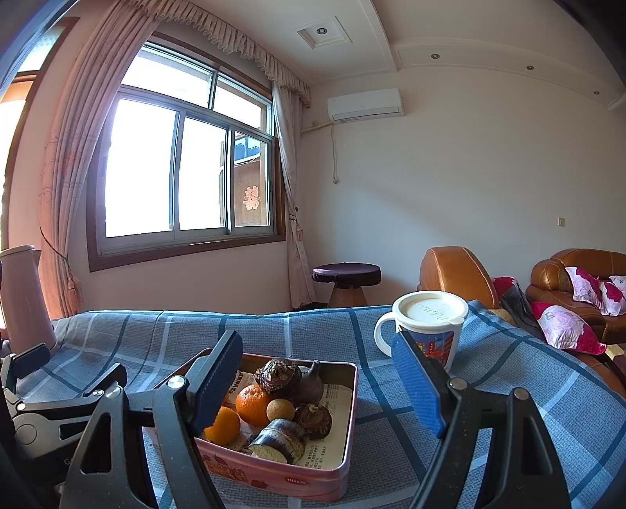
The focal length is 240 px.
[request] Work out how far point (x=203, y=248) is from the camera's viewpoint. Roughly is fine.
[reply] Roughly 149 cm
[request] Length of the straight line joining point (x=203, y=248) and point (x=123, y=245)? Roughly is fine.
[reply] Roughly 57 cm
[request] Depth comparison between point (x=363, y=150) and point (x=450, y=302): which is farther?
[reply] Point (x=363, y=150)
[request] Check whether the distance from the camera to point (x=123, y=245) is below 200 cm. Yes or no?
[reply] Yes
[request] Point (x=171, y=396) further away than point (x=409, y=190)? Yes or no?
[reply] No
